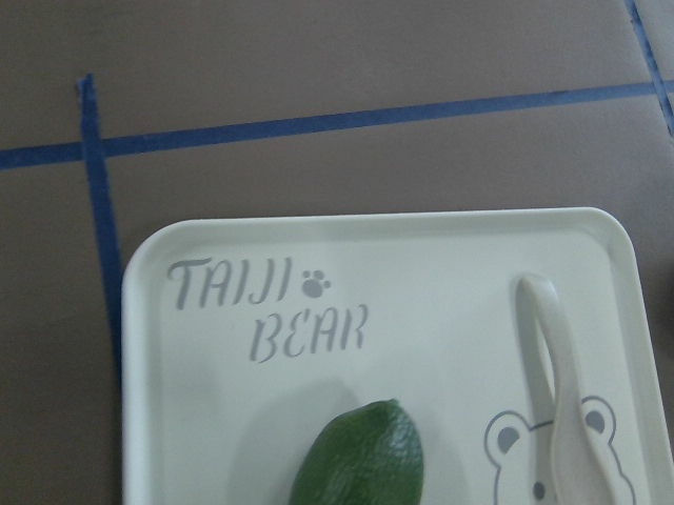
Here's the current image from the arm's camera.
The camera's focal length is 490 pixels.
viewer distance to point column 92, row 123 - 9.8 inches
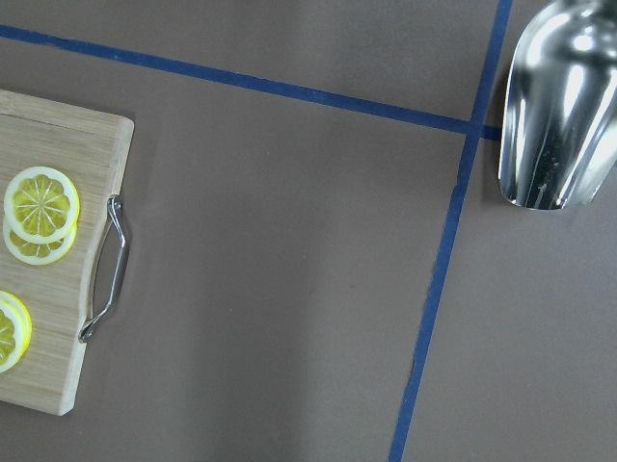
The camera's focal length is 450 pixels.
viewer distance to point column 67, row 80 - 14.2 inches
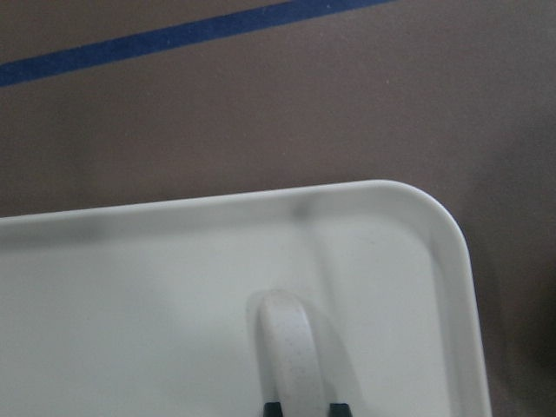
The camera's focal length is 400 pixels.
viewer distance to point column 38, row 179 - 6.4 inches
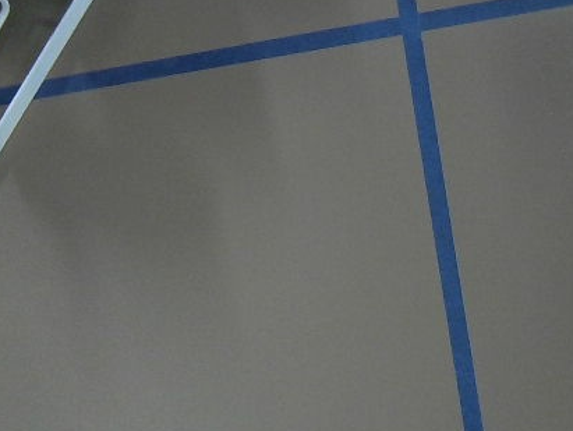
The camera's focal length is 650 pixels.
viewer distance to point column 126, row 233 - 13.6 inches
